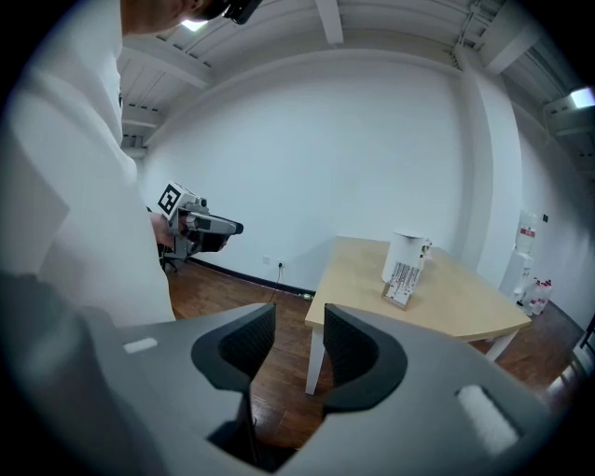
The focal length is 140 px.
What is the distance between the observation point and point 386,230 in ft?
3.503

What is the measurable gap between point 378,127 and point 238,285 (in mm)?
2217

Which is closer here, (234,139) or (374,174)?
(374,174)

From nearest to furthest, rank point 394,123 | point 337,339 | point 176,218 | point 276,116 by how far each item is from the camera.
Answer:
1. point 337,339
2. point 176,218
3. point 394,123
4. point 276,116

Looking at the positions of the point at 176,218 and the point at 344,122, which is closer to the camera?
the point at 176,218

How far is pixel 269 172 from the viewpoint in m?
1.328

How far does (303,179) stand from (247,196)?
26.02 inches

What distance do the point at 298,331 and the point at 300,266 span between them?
24.94 inches

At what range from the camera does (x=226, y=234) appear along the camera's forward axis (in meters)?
0.269

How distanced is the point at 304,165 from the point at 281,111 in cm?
65.5

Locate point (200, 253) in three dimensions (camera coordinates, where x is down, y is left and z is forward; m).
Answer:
(0.254, 1.586, 2.032)

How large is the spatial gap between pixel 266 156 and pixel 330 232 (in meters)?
1.000

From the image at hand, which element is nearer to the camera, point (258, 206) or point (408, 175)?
point (408, 175)

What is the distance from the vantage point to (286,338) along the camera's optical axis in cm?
103.7

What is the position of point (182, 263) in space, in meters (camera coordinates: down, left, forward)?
(0.458, 2.033, 2.075)

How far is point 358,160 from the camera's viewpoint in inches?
39.80

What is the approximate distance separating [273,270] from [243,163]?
1252mm

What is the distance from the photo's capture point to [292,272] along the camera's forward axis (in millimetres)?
1519

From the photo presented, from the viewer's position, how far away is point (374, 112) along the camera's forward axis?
32.67 inches

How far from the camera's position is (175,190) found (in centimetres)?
23.8

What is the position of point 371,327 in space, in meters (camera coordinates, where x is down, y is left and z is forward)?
(0.052, -0.043, 0.068)

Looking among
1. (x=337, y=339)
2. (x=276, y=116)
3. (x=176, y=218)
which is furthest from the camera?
(x=276, y=116)

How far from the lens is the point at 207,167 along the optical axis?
158.4 centimetres
